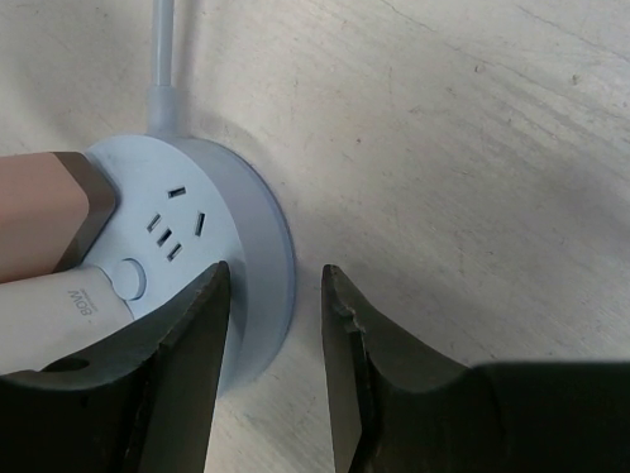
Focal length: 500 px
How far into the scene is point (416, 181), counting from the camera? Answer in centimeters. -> 15.1 cm
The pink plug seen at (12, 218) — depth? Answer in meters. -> 0.131 m
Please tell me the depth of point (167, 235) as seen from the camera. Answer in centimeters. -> 16.1 cm
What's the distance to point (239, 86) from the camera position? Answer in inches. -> 7.0 in
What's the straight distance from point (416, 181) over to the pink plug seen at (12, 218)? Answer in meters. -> 0.116 m
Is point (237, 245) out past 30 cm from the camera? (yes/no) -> no
